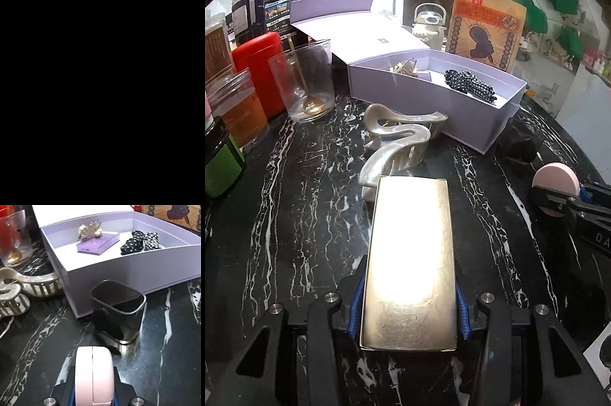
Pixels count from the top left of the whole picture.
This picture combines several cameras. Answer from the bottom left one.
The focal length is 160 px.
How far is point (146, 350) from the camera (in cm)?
14.1
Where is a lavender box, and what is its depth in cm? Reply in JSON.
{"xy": [138, 266], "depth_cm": 15.3}
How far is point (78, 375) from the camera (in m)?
0.081
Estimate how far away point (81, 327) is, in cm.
16.7
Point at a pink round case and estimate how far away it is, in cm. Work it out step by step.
Location: (94, 382)
Edges: (74, 383), (114, 383)
Apparent size = 114 − 74 = 40 px
True size ≈ 2.1 cm
Depth = focal length × true size ÷ apparent size = 160 × 2.1 ÷ 40 = 8.4 cm
